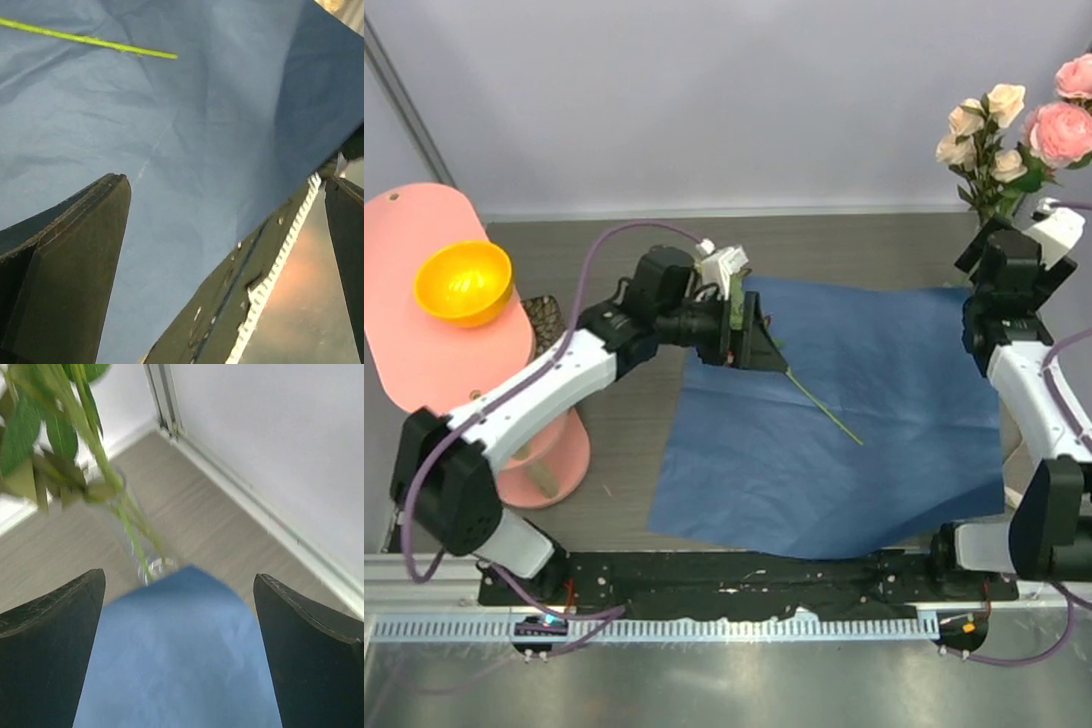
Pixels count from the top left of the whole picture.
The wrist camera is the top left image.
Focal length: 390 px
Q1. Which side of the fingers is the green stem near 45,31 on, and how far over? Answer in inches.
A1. Around 5.6 in to the left.

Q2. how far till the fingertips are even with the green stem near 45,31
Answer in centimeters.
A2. 17.5 cm from the fingertips.

